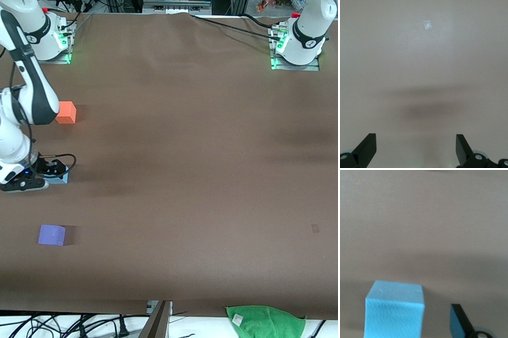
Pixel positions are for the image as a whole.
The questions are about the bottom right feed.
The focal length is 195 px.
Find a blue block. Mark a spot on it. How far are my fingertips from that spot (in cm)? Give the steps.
Where the fingertips would meet: at (395, 308), depth ~ 16.4 cm
Blue block: at (393, 325), depth ~ 19.4 cm
Ahead = object depth - fingertip depth = 19.4 - 16.4 = 3.0 cm
Right of the fingertips ~ -0.4 cm
Down from the fingertips ~ 2.8 cm
Total distance = sqrt(ahead**2 + right**2 + down**2) = sqrt(3.0**2 + (-0.4)**2 + 2.8**2) = 4.1 cm
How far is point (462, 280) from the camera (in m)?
0.252
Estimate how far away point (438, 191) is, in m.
0.241
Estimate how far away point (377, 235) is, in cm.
24.7
